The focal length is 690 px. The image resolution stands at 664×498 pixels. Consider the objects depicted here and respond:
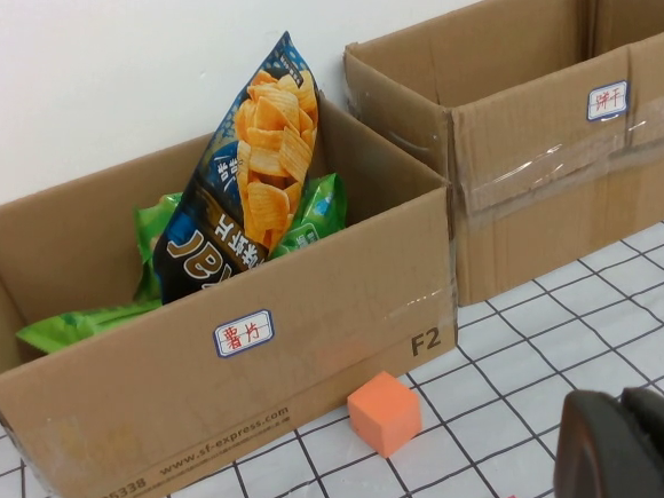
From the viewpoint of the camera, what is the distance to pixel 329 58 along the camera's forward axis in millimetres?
620

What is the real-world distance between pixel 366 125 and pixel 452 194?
12.6 cm

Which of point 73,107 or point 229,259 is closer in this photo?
point 229,259

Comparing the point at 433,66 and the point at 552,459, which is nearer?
the point at 552,459

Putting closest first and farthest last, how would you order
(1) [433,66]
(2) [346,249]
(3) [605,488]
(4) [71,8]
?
1. (3) [605,488]
2. (2) [346,249]
3. (4) [71,8]
4. (1) [433,66]

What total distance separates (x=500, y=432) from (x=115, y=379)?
25.8 cm

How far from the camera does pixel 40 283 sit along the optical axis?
1.901 feet

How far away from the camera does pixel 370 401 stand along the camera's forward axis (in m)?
0.474

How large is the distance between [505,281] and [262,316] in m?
0.243

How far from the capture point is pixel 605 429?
0.094 metres

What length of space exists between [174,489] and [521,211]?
13.03 inches

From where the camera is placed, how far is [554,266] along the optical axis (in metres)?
0.603

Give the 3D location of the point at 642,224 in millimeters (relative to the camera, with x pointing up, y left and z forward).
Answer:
(22, -282, 627)

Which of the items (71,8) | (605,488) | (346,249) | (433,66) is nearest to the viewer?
(605,488)

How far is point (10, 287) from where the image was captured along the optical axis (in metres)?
0.570

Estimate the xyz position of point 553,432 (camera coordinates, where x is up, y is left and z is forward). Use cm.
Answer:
(-12.5, -15.1, 46.8)

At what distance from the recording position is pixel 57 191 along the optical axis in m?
0.553

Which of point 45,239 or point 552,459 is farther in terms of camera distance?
point 45,239

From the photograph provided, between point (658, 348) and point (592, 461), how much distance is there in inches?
18.74

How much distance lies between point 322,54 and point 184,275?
0.283 metres

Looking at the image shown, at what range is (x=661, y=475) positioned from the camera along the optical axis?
0.269 ft

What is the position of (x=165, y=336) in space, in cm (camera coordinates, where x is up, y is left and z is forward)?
(-5.2, 9.9, 41.0)

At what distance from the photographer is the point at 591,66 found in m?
0.497
